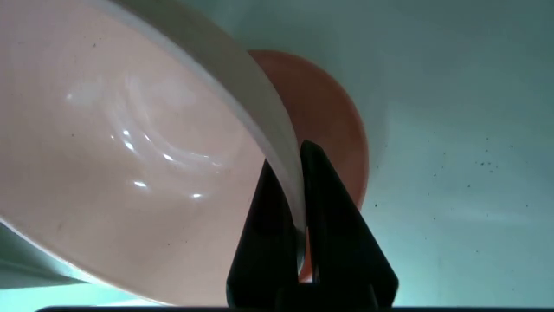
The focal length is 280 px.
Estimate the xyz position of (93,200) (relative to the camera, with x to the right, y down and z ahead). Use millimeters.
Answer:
(-100, 21, 152)

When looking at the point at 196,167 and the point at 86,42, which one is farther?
the point at 196,167

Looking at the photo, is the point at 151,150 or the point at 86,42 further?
the point at 151,150

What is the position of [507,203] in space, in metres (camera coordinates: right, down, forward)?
(0.107, 0.020, 0.132)

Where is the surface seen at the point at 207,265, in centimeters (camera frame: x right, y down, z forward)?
(-3.7, 5.5, 15.0)

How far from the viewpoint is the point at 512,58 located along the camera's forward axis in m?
0.147

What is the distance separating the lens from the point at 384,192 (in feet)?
0.488

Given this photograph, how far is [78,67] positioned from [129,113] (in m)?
0.029

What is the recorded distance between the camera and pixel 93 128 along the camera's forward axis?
0.481ft

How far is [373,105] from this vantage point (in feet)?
0.530

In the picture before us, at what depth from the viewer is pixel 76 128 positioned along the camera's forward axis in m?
0.144

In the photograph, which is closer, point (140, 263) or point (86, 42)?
point (86, 42)

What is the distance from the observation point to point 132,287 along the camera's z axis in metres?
0.149

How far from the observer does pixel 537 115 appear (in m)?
0.138

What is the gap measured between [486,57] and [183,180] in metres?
0.178

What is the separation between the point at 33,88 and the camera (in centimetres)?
12.6

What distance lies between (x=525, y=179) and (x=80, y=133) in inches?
8.65

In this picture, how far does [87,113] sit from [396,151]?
162mm

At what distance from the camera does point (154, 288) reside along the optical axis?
15.0 centimetres

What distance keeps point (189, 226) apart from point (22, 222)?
0.077m

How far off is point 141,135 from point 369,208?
0.127 metres
